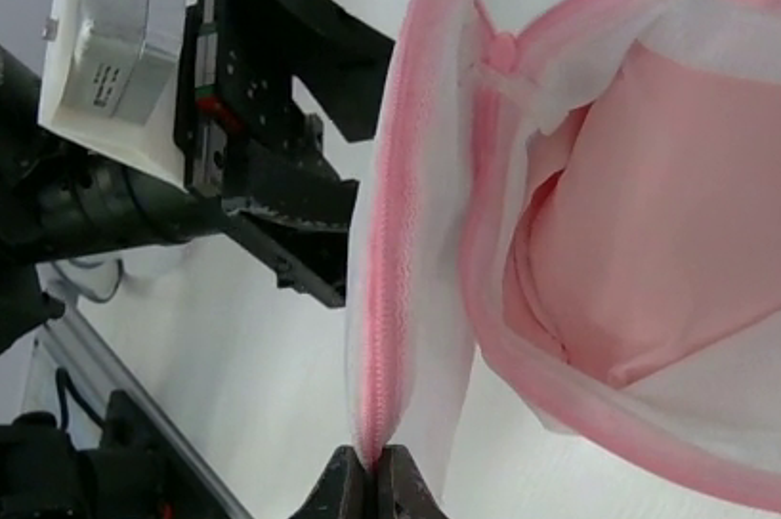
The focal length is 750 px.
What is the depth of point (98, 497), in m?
0.559
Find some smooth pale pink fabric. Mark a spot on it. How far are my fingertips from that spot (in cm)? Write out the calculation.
Where the fingertips would meet: at (374, 457), depth ≈ 14.9 cm
Smooth pale pink fabric: at (705, 197), depth ≈ 26.5 cm
Forward = object depth - fingertip depth = 26.5 - 14.9 = 11.6 cm
Right of the fingertips ≈ 11.5 cm
Down from the fingertips ≈ -7.6 cm
Distance = √(forward² + right² + down²) = √(11.6² + 11.5² + (-7.6)²) = 18.0 cm
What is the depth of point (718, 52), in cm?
25.8
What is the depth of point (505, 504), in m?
0.374
